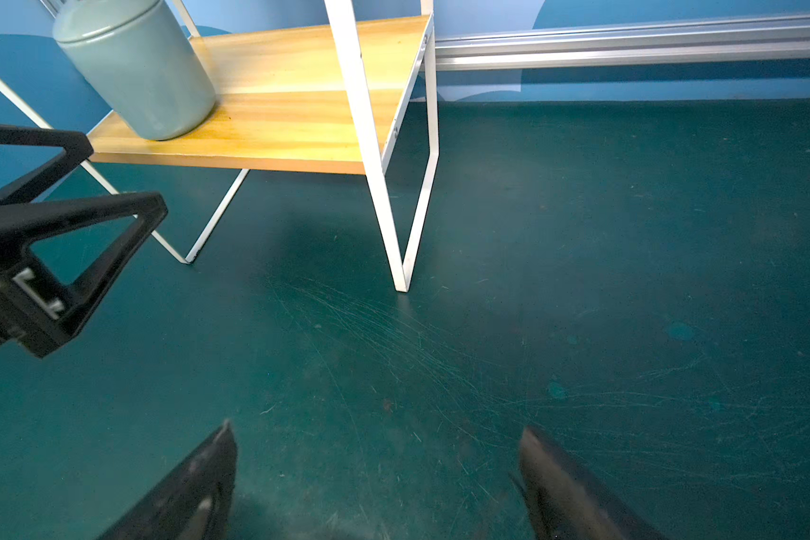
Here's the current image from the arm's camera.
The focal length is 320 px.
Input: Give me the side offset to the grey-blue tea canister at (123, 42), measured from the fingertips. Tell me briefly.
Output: Roughly 0.170 m to the left.
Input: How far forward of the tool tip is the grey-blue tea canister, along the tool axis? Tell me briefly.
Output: Still 0.193 m.
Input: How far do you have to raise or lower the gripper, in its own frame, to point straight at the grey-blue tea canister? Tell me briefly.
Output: That's 0.121 m up, gripper frame.
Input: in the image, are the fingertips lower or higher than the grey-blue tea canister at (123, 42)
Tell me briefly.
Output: The fingertips are lower in the image.
